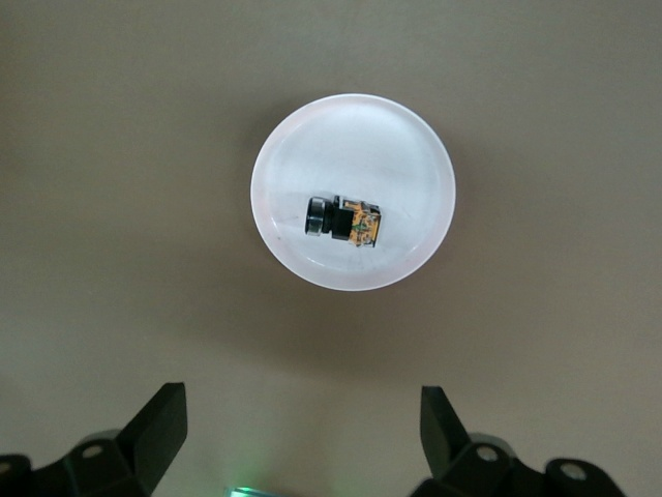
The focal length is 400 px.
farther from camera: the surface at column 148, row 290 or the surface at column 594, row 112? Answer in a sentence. Of the surface at column 148, row 290 and the surface at column 594, row 112, the one sitting further away is the surface at column 148, row 290.
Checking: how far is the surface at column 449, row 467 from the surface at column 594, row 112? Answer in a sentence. Going straight from the surface at column 449, row 467 to the surface at column 594, row 112 covers 34.9 cm.
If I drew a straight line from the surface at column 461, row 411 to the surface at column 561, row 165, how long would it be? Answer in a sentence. The Euclidean distance from the surface at column 461, row 411 to the surface at column 561, row 165 measures 30.0 cm.
